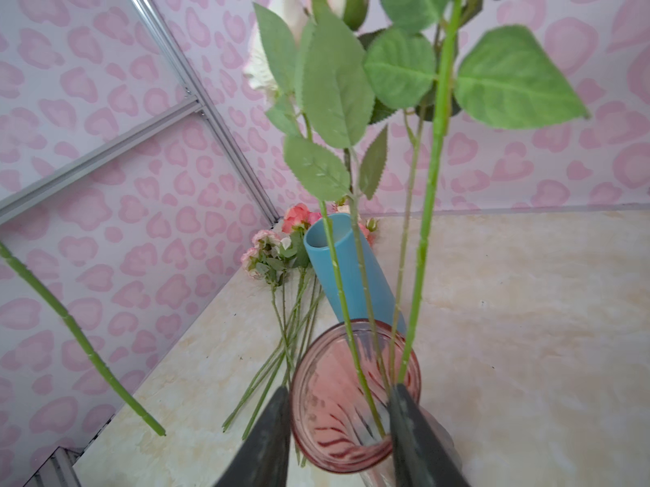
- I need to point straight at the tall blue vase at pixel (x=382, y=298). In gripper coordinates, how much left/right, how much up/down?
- Right 66 mm / down 147 mm.
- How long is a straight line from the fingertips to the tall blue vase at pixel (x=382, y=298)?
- 294 mm.
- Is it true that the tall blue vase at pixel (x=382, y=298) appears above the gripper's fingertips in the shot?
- Yes.
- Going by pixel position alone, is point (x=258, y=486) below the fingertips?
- Yes.
